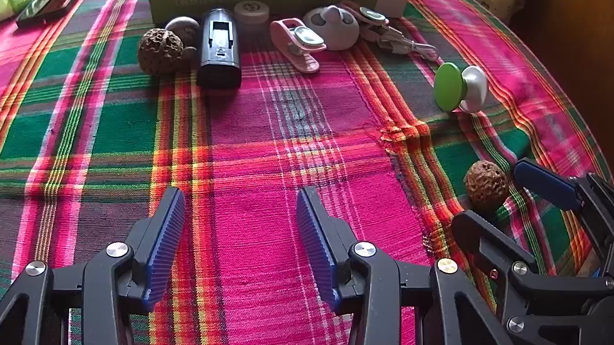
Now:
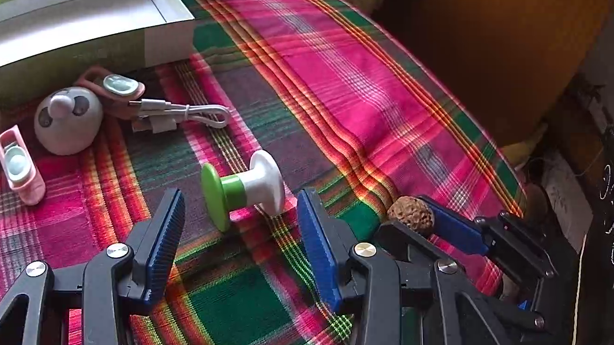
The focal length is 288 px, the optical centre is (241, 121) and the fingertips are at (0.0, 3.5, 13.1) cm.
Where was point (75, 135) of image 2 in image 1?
[342, 37]
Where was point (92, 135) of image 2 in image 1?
[353, 41]
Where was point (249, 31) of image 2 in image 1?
[432, 13]
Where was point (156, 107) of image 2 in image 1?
[396, 35]
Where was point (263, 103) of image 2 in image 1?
[453, 56]
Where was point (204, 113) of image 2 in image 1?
[424, 49]
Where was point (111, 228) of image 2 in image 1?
[377, 98]
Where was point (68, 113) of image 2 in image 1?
[340, 20]
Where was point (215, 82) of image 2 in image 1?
[421, 36]
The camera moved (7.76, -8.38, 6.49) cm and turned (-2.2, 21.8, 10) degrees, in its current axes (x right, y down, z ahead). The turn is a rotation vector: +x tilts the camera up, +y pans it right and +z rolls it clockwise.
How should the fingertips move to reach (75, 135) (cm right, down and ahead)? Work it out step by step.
In image 1: (342, 37)
Lens distortion: too large to triangulate
Depth by eye ≈ 14.2 cm
Right of the camera ≈ -9.3 cm
Down from the camera ≈ 0.8 cm
From the fingertips = (right, down, depth) - fingertips = (-9.3, 0.8, 14.2) - (0.0, 3.5, 13.1) = (-9.3, -2.7, 1.1) cm
Would closing now pinch that exact spot? no
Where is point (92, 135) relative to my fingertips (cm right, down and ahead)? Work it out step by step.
In image 1: (353, 41)
Lens distortion: too large to triangulate
Depth by eye ≈ 14.8 cm
Right of the camera ≈ -8.4 cm
Down from the camera ≈ 0.8 cm
From the fingertips = (right, down, depth) - fingertips = (-8.4, 0.8, 14.8) - (0.0, 3.5, 13.1) = (-8.4, -2.7, 1.7) cm
Would closing now pinch that exact spot? no
